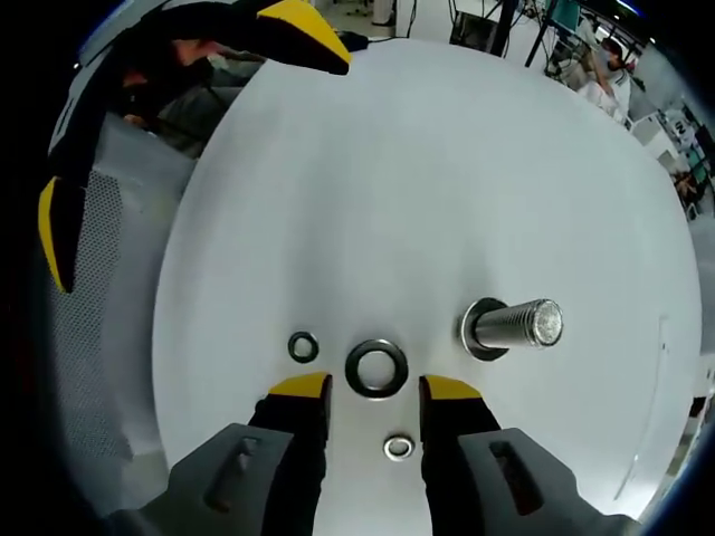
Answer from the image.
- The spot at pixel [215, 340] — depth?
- 5.3 inches
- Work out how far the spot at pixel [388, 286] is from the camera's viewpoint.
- 5.4 inches
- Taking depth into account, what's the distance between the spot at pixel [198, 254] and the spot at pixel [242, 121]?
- 6.0 inches
